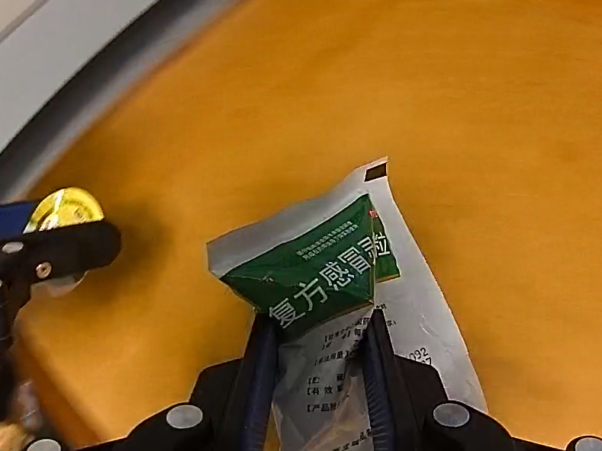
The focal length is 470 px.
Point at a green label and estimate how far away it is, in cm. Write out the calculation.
Position in the image: (320, 274)
Opposite edges: (295, 237), (339, 315)
Size in the image = √((339 − 295)² + (315 − 237)²) = 90 px
True size ≈ 2.2 cm
Depth = focal length × true size ÷ size in the image = 470 × 2.2 ÷ 90 = 11.5 cm
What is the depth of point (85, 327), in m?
0.21
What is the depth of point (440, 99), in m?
0.25
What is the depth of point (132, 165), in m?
0.27
